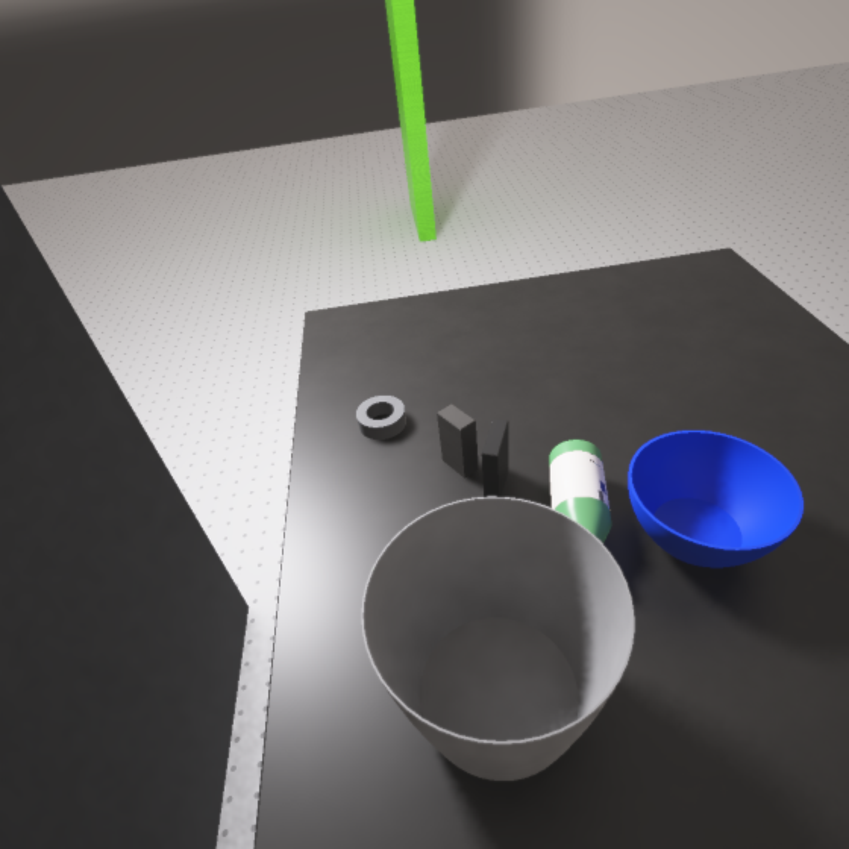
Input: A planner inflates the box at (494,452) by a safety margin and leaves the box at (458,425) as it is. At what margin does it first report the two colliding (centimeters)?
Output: 1.5cm
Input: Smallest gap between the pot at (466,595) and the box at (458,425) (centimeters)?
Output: 14.0cm
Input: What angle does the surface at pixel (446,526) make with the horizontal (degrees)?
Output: 83 degrees
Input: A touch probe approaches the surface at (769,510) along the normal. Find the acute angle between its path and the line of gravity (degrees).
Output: 64 degrees
